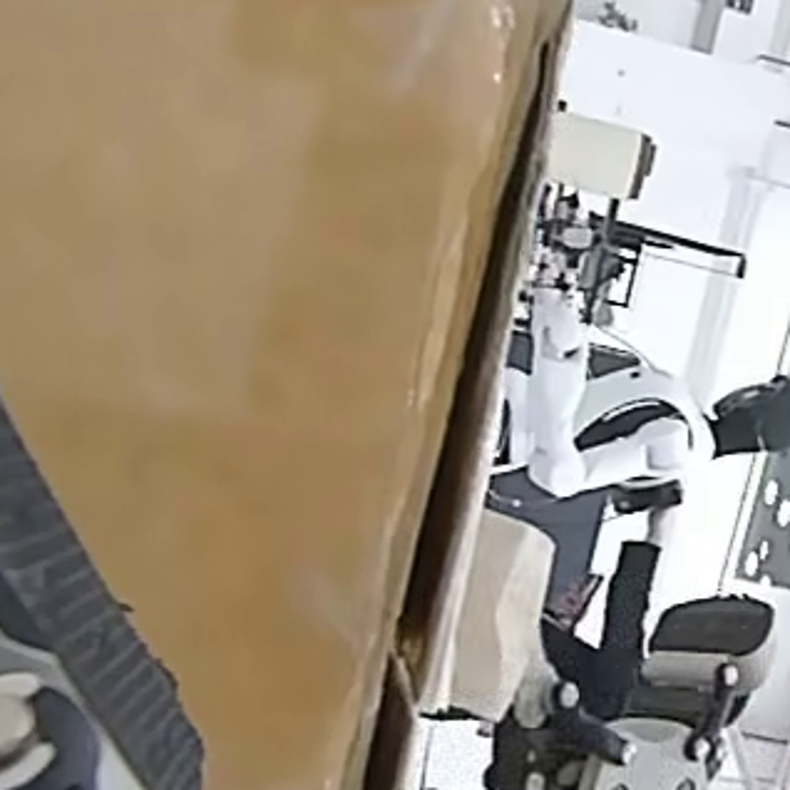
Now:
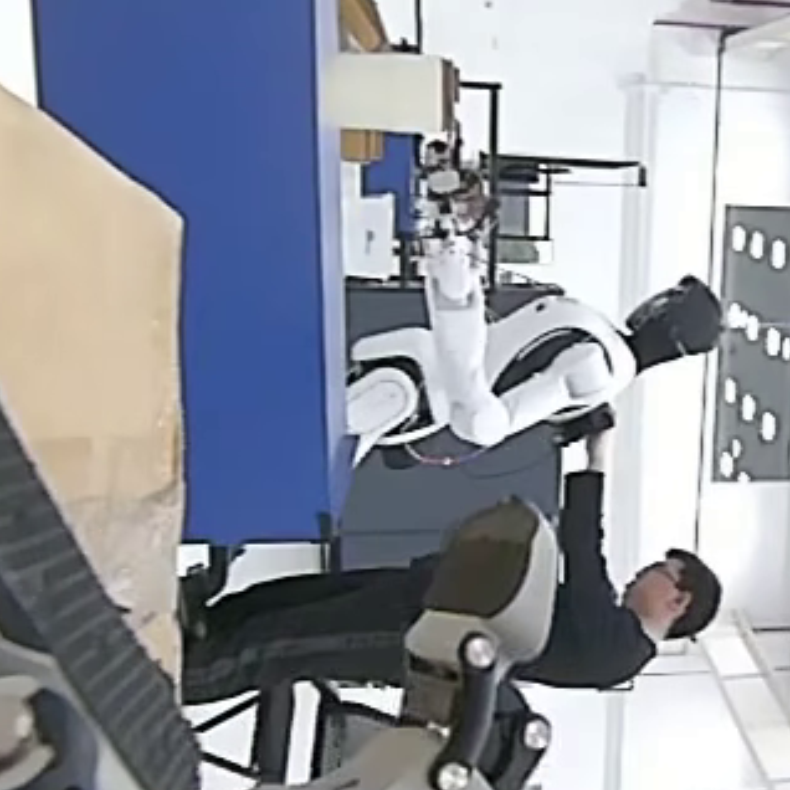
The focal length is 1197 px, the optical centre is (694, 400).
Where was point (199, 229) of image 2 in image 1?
hidden
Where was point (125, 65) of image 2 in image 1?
hidden
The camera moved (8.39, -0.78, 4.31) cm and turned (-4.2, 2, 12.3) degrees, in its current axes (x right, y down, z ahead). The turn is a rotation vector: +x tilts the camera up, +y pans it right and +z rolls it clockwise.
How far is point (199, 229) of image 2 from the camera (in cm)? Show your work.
In image 1: hidden, so can't triangulate
Depth ~ 115.3 cm
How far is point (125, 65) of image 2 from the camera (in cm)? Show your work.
In image 1: hidden, so can't triangulate
Depth ~ 109.9 cm
